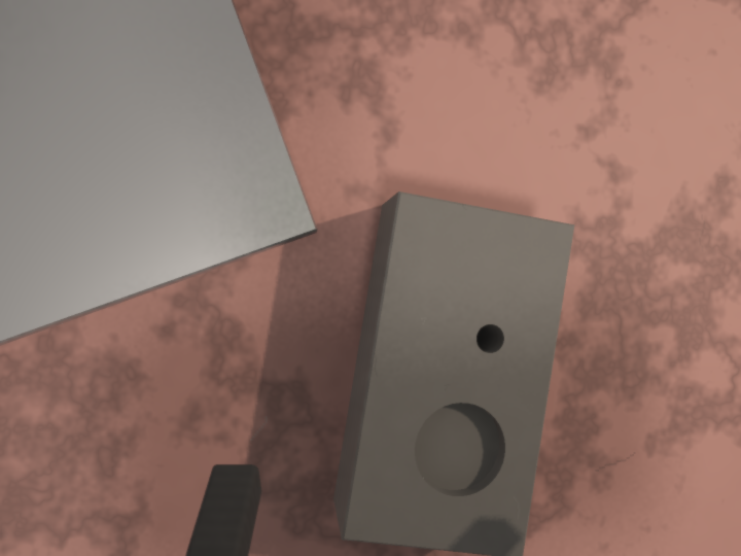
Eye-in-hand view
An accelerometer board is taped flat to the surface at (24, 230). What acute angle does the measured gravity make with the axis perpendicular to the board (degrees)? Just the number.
0
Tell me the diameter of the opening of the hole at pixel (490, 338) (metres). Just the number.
0.007
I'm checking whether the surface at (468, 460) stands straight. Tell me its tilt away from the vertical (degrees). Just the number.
90
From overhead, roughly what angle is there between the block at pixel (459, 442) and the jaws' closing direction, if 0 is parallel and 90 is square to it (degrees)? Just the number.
81
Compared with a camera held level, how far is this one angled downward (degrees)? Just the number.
82
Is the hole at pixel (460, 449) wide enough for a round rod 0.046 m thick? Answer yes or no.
No
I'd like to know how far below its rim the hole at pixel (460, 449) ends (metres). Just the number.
0.004
